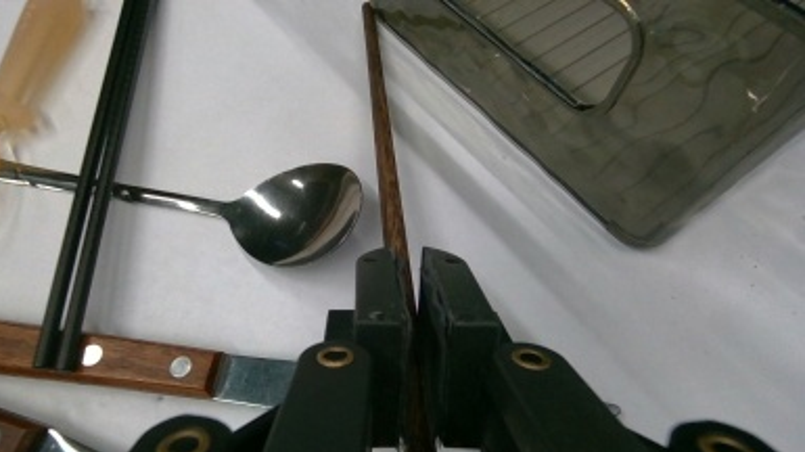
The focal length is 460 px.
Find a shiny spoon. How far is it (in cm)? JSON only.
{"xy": [291, 218], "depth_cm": 13.8}
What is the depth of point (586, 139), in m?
0.13
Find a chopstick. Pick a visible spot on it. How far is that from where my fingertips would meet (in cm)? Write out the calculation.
Where the fingertips would meet: at (397, 277), depth: about 11.2 cm
Chopstick: at (57, 350), depth: about 12.7 cm
Ahead = object depth - fingertip depth = 12.7 - 11.2 = 1.5 cm
Right of the fingertips: about -9.5 cm
Down from the fingertips: about 2.1 cm
Total distance = sqrt(ahead^2 + right^2 + down^2) = sqrt(1.5^2 + (-9.5)^2 + 2.1^2) = 9.8 cm
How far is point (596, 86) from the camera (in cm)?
16.9
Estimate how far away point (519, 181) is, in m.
0.16
